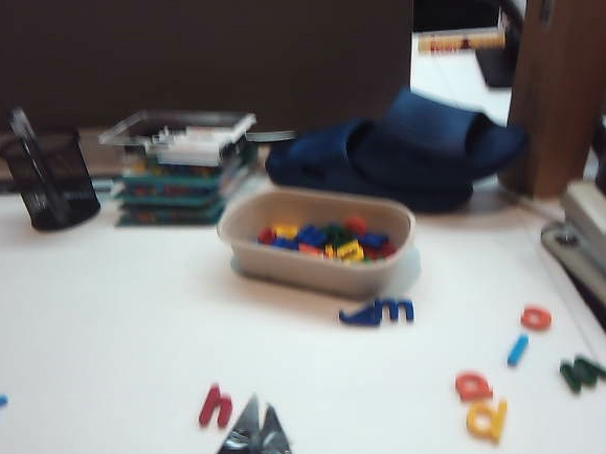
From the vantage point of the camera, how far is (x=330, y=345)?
39.0cm

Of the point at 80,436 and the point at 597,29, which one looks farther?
the point at 597,29

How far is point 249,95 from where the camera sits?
713mm

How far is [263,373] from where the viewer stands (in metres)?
0.371

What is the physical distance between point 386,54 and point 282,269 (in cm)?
38.6

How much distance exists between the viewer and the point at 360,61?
26.65 inches

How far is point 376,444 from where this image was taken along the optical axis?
1.026 ft

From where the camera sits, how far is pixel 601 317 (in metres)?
0.392

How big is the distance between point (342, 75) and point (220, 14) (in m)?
0.188

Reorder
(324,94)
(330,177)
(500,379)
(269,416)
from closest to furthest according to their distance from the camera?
(269,416), (500,379), (330,177), (324,94)

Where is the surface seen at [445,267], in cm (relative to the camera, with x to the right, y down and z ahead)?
(13.9, 3.9, 46.5)

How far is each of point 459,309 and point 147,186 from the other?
0.390 m

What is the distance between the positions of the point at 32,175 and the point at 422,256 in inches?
17.69

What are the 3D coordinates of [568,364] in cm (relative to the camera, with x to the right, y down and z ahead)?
(19.4, 10.1, 34.8)

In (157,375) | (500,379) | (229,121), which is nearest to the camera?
(500,379)

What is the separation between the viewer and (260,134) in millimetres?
746

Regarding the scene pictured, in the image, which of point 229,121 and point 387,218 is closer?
point 387,218

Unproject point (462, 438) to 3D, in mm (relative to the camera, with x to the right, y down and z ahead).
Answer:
(104, 139, 311)

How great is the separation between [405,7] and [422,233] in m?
0.320

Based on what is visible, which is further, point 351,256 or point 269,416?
point 351,256

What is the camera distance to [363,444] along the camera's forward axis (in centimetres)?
31.4

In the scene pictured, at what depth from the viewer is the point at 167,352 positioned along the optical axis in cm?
39.9

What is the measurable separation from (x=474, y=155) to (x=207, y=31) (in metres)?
0.404
